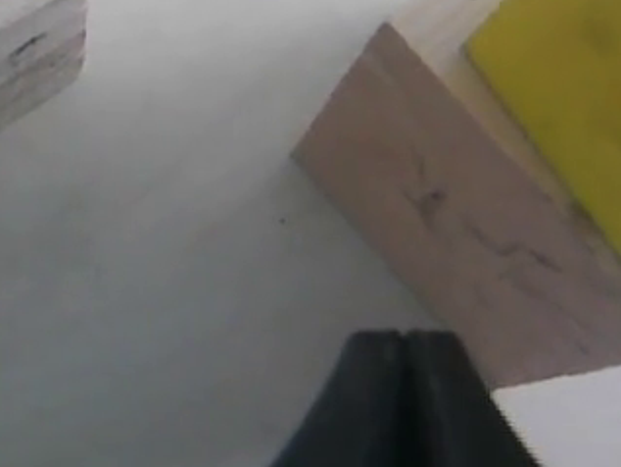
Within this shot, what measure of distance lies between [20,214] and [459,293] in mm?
100

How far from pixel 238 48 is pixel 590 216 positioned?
0.113 m

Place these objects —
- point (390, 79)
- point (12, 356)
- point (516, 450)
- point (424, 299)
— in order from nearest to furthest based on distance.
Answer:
point (516, 450) → point (390, 79) → point (12, 356) → point (424, 299)

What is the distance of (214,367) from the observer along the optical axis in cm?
22.6

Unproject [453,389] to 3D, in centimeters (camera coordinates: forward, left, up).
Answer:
(10.0, -1.5, -1.6)

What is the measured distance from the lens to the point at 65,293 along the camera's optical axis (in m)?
0.223

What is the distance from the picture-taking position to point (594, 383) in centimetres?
24.8

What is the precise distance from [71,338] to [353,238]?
0.069m

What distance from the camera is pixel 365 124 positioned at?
201 millimetres

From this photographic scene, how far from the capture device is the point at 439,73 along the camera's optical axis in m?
0.168

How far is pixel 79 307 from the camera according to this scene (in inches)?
8.77

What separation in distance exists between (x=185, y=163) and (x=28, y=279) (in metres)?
0.044

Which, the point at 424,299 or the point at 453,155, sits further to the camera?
the point at 424,299

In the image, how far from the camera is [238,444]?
22.4 centimetres

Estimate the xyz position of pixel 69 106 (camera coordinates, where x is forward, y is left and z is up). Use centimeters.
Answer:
(23.3, 5.7, 3.0)

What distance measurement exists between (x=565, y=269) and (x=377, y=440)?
9.8 cm

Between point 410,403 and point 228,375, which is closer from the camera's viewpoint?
point 410,403

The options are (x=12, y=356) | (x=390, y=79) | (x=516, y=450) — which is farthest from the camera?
(x=12, y=356)

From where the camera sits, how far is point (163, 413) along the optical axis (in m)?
0.222

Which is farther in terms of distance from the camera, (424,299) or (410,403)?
(424,299)

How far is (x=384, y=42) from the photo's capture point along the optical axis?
6.84 inches

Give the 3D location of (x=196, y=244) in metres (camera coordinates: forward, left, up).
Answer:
(0.232, 0.027, -0.002)

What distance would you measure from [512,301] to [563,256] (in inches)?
1.17
